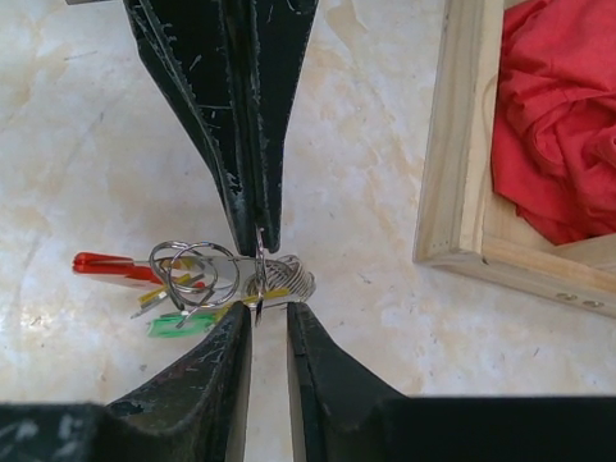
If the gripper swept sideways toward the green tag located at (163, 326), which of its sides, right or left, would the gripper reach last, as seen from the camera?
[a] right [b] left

b

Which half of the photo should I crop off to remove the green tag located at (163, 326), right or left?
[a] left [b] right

a

